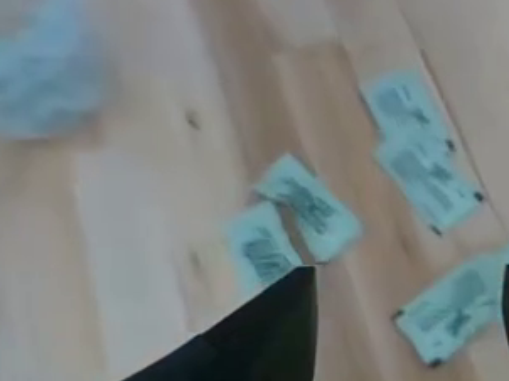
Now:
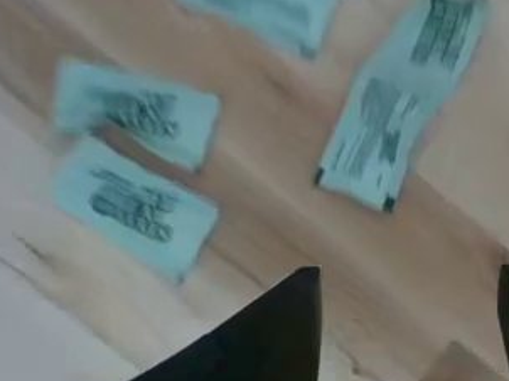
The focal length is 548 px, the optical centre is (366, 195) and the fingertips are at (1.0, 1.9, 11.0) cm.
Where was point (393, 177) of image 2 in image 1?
[448, 347]
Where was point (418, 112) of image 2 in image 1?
[489, 310]
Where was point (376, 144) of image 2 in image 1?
[449, 316]
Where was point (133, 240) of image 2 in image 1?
[254, 284]
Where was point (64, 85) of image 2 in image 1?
[275, 166]
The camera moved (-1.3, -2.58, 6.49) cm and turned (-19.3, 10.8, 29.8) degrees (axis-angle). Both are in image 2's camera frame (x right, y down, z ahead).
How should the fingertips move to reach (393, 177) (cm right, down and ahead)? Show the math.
Match in image 1: (448, 347)
Lens distortion: small
With the camera's turn undone = (448, 347) rotated by (19.3, -10.8, -29.8) degrees = (362, 133)
Parallax in y = 133 - 177 = -44 px
Pixels from centre = 133 - 195 = -62 px
Depth = (focal length * move down - pixels from centre * move ahead) / parallax = (548 * (-2.58) - (-62) * 6.49) / (-44) = (-1413.84 - (-402.38)) / (-44) = -1011.46 / (-44) = 23.0 cm
Right of the camera = (x - centre x) * depth / focal length = (393 - 366) * 23.0 / 548 = 1.1 cm
Down from the camera = (y - centre y) * depth / focal length = (177 - 195) * 23.0 / 548 = -0.8 cm
From the fingertips = (right, down, depth) - fingertips = (1.1, -0.8, 23.0) - (1.0, 1.9, 11.0) = (0.1, -2.7, 12.0) cm
If I closed now, would that point be between the fingertips? no
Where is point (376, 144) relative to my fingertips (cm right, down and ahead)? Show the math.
Match in image 1: (449, 316)
Lens distortion: small
With the camera's turn undone = (449, 316) rotated by (19.3, -10.8, -29.8) degrees = (349, 107)
Parallax in y = 107 - 144 = -37 px
Pixels from centre = 107 - 195 = -88 px
Depth = (focal length * move down - pixels from centre * move ahead) / parallax = (548 * (-2.58) - (-88) * 6.49) / (-37) = (-1413.84 - (-571.12)) / (-37) = -842.72 / (-37) = 22.8 cm
Right of the camera = (x - centre x) * depth / focal length = (376 - 366) * 22.8 / 548 = 0.4 cm
Down from the camera = (y - centre y) * depth / focal length = (144 - 195) * 22.8 / 548 = -2.1 cm
From the fingertips = (right, down, depth) - fingertips = (0.4, -2.1, 22.8) - (1.0, 1.9, 11.0) = (-0.6, -4.0, 11.8) cm
If I closed now, would that point be between the fingertips? no
